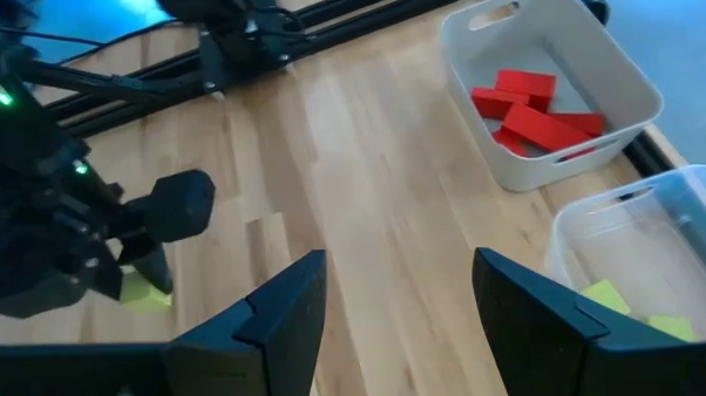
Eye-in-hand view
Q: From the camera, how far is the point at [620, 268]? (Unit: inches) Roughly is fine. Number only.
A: 13
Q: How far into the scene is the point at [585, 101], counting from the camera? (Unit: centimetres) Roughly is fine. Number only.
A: 40
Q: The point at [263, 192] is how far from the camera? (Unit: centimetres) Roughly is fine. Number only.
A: 45
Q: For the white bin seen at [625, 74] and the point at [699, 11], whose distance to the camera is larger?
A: point at [699, 11]
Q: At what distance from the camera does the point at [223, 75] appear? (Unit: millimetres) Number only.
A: 518
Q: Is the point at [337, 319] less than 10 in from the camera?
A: No.
